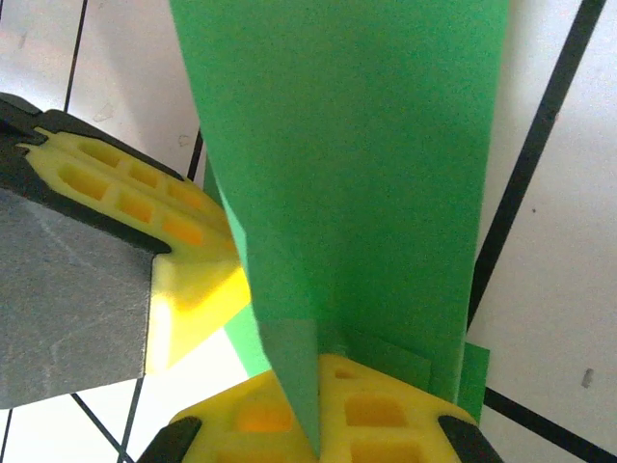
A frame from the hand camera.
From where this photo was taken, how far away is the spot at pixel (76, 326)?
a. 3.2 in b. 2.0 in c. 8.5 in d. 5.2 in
a.
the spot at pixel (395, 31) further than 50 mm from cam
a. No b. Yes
b.
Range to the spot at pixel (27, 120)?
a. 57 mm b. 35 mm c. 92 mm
c.
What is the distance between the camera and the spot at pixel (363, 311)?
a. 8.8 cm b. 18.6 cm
a.
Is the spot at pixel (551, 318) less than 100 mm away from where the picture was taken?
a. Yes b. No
a.
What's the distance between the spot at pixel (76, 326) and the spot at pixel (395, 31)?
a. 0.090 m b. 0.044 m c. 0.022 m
a.
